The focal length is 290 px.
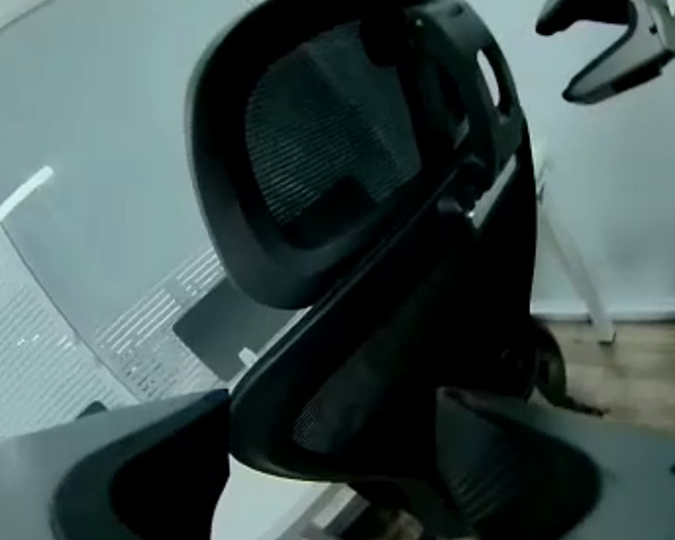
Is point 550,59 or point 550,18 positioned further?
point 550,59

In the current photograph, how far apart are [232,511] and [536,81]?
3.688 feet

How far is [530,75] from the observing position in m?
0.606

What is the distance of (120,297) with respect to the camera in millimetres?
775

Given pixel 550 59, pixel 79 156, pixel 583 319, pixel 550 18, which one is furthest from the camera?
pixel 583 319

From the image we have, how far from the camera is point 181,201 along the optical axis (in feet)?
2.827

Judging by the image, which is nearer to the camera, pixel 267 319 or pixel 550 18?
pixel 550 18

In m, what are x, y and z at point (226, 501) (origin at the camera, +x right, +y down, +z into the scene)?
(-0.174, 0.373, 0.396)

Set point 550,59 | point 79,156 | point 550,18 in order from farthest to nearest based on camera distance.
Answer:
point 79,156 → point 550,59 → point 550,18

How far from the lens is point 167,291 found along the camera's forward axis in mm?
835

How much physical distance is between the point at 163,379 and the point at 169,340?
125 mm

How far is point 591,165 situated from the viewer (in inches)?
25.44

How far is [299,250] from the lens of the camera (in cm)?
18.6

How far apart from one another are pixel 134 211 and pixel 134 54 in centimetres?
61.2

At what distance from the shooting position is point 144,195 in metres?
0.814

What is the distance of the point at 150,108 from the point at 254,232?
1.014 meters

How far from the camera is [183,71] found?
34.17 inches

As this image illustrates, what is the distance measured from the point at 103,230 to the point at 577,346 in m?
1.732

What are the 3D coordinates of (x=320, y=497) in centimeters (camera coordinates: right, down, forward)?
(-2.1, 30.2, 34.3)

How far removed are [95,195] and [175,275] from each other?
365mm

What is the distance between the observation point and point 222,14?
0.932 metres

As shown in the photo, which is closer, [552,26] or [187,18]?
[552,26]

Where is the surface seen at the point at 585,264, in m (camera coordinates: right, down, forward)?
(0.852, -0.007, 0.848)
